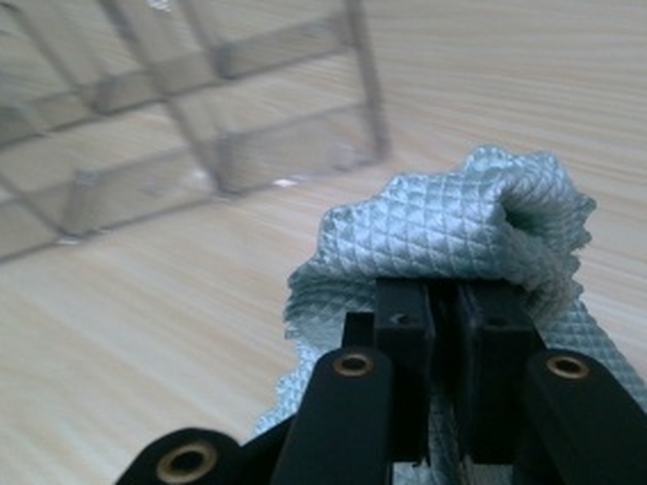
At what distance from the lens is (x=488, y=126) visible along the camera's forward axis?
0.766ft

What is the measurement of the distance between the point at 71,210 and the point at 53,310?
6.4 cm

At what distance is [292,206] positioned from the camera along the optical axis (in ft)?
0.78

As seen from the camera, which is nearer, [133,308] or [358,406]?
[358,406]

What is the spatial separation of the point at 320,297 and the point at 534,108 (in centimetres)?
17.9

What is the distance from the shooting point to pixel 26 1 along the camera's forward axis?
1.566 feet

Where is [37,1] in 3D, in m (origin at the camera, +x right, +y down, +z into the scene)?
(-0.251, -0.214, 0.472)

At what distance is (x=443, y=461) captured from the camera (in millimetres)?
82

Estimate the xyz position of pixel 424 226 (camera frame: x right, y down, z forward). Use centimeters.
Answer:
(1.9, -0.3, 8.9)

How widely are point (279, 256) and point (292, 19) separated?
0.655 feet

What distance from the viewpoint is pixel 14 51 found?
1.372 ft

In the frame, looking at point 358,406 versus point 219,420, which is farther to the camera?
point 219,420

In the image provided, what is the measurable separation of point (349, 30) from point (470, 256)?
26.8 cm

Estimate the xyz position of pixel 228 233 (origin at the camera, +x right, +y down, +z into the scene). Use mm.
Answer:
(-43, -4, 237)

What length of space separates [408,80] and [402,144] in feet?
0.17

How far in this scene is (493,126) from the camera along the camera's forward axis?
9.16 inches

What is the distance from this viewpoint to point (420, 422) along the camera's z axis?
7.5 cm

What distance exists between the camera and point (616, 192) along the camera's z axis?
0.19 metres

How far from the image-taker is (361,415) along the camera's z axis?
0.06 metres

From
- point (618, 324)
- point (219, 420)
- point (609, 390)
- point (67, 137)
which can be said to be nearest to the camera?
point (609, 390)

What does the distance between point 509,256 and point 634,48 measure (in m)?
0.22

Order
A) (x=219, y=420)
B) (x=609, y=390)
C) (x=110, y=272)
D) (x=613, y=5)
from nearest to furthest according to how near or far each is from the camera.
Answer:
(x=609, y=390)
(x=219, y=420)
(x=110, y=272)
(x=613, y=5)

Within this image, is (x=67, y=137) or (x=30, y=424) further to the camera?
(x=67, y=137)
